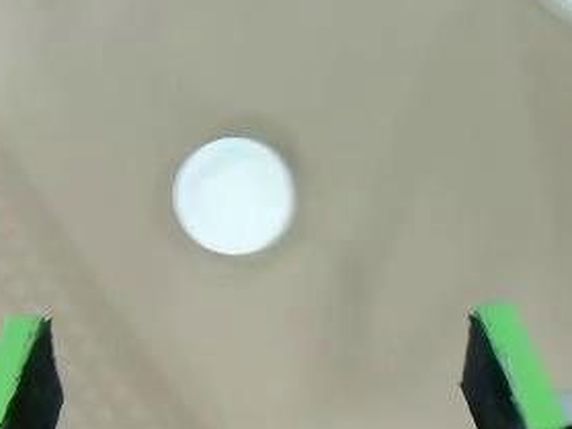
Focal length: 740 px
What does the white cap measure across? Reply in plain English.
The breadth of the white cap is about 5.7 cm.
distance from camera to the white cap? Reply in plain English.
The camera sees the white cap at a depth of 34.3 cm.
